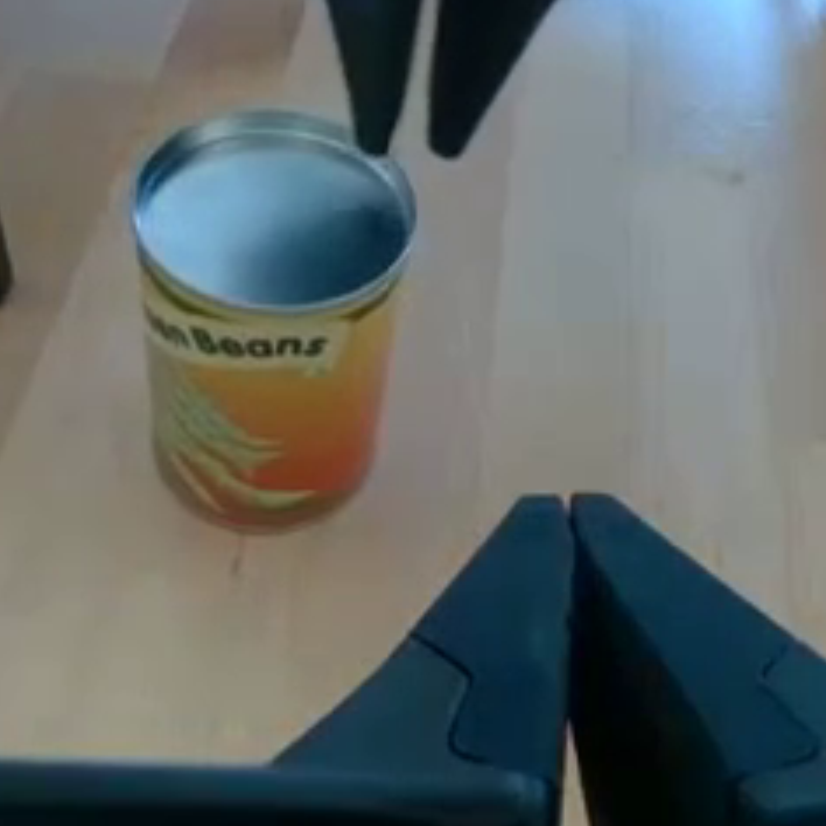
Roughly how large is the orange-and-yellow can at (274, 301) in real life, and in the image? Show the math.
Actual size ≈ 11.2 cm
Endpoints: (274, 110), (274, 519)
Size in pixels = 519 - 110 = 409 px
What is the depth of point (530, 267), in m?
0.41
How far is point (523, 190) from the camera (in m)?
0.43
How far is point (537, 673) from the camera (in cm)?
6.9
